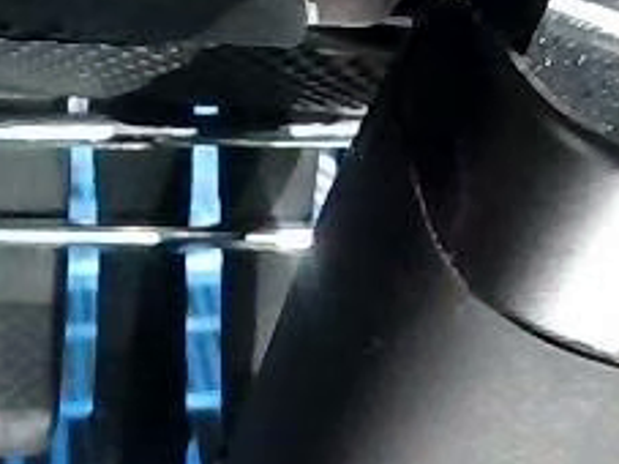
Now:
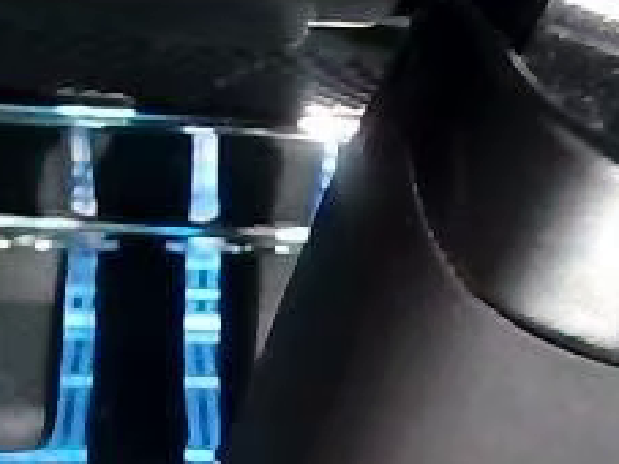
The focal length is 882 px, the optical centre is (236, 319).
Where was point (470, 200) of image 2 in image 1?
on the gripper
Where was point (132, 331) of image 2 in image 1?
moved
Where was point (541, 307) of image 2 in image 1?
moved
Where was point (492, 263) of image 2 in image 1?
on the gripper
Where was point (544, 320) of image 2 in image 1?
moved
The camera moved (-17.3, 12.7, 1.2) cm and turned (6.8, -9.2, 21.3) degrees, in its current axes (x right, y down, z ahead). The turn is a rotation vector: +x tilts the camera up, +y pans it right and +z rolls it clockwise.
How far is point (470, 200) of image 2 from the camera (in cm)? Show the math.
In image 1: it moves with the camera, so can't triangulate
Depth ≈ 6.3 cm
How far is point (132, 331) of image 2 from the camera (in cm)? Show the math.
In image 1: it moved, so can't triangulate
Depth ≈ 14.2 cm
